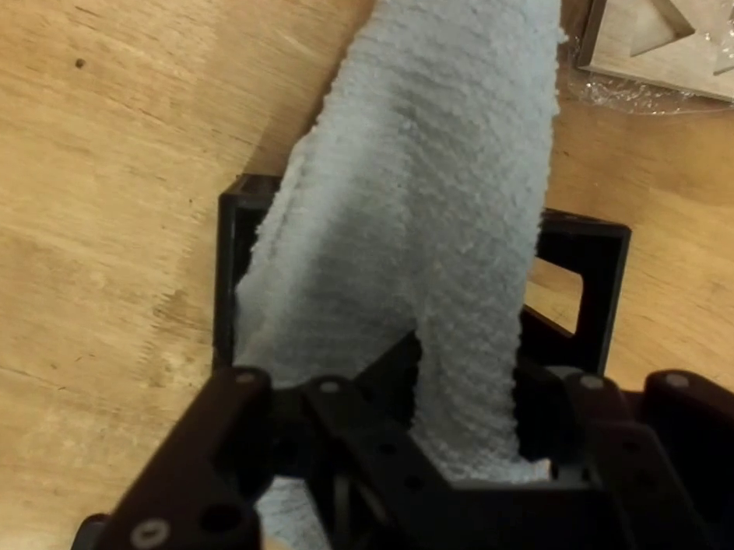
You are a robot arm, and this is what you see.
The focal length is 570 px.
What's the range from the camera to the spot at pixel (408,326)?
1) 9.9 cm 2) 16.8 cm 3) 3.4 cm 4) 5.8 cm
2)
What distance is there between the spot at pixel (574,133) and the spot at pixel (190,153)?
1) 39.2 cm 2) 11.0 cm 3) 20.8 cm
3)
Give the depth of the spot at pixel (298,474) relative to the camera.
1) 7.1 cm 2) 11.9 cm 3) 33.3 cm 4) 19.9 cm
2)
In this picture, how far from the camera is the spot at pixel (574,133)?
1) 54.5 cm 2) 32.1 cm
2)
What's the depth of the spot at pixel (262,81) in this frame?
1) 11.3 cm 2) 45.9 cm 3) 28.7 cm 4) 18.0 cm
3)
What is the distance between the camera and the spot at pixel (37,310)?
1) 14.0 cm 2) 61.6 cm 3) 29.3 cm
3)
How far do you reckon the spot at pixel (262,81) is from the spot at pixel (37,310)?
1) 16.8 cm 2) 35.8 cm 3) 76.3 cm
1)
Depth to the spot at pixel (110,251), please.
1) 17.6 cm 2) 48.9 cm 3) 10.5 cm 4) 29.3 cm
4)
